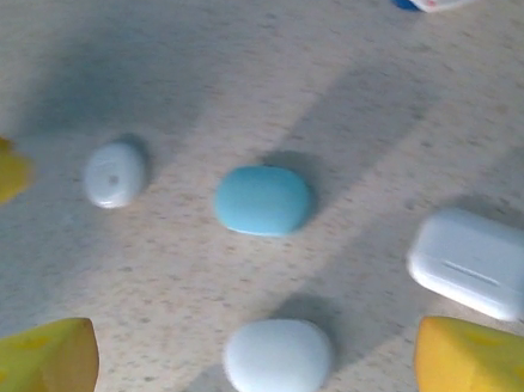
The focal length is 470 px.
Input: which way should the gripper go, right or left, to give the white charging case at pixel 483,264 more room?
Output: left
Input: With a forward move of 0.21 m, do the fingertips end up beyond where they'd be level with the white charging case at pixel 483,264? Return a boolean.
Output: true
